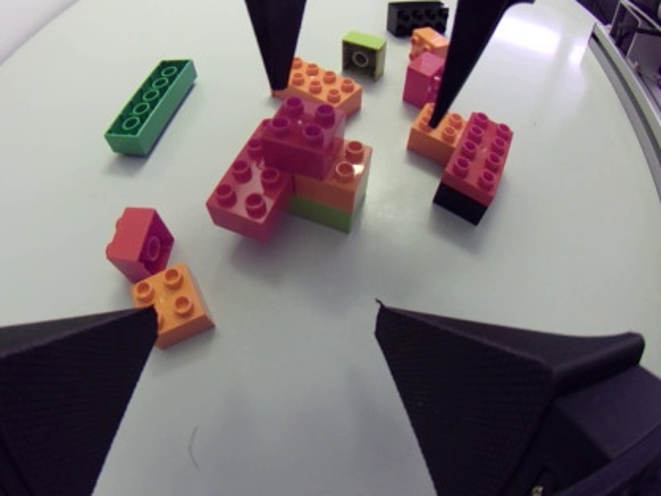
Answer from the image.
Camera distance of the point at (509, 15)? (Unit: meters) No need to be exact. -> 0.36 meters
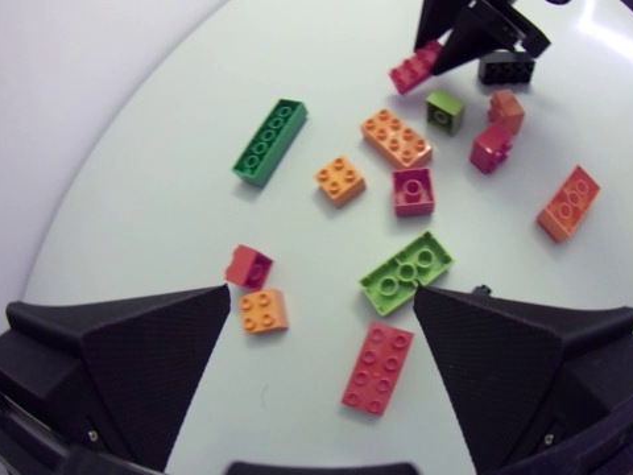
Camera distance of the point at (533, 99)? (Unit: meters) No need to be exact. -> 0.23 meters
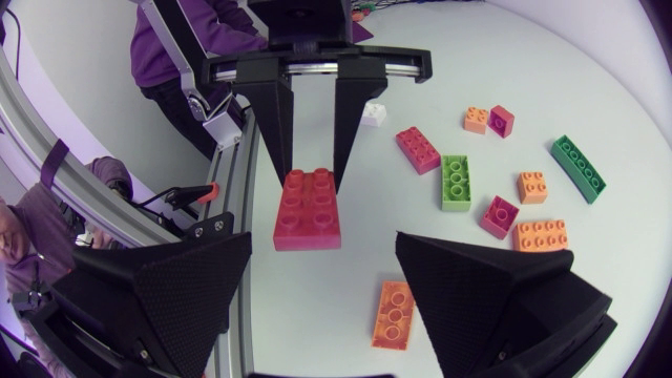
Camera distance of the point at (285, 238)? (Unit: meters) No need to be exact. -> 0.11 meters
